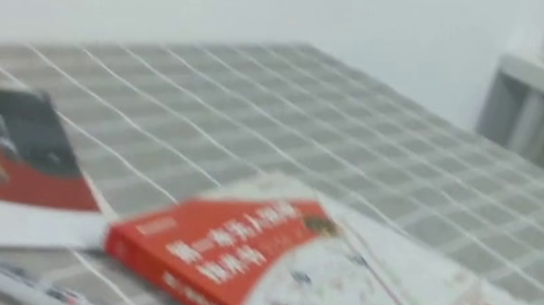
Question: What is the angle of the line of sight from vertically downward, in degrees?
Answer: 67

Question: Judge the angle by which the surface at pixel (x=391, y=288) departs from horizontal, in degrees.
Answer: 1

